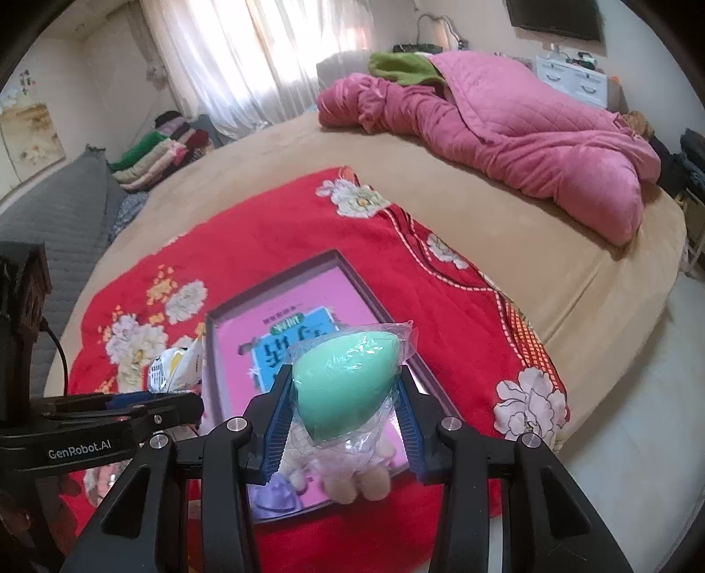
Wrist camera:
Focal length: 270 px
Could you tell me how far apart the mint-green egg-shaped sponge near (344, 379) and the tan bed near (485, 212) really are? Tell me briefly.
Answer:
458 mm or so.
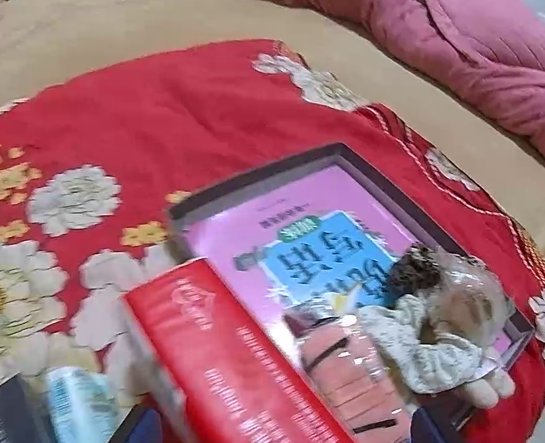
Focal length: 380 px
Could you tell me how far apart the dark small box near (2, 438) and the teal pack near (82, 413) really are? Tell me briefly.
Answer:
64 mm or so.
